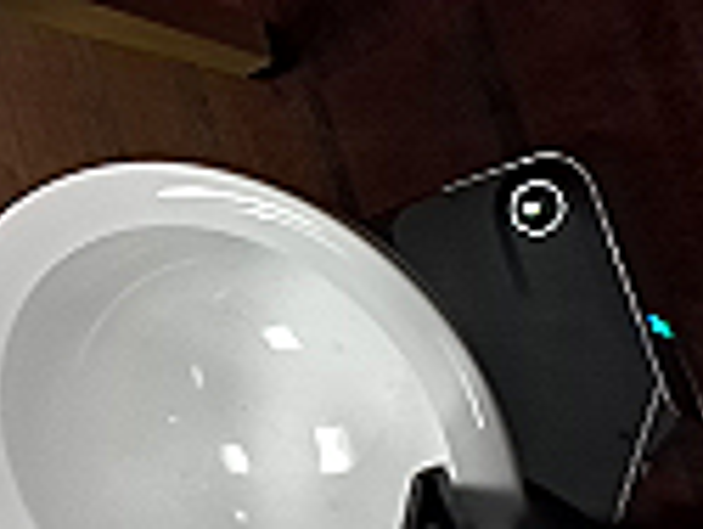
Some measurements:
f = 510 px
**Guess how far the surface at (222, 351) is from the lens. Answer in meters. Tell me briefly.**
In this image, the depth of the surface at (222, 351) is roughly 0.168 m.

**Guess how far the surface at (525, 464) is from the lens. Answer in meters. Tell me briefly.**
In this image, the depth of the surface at (525, 464) is roughly 0.533 m.

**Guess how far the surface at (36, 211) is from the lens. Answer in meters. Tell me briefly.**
In this image, the depth of the surface at (36, 211) is roughly 0.143 m.

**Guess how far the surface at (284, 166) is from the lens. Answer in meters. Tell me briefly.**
In this image, the depth of the surface at (284, 166) is roughly 1.025 m.

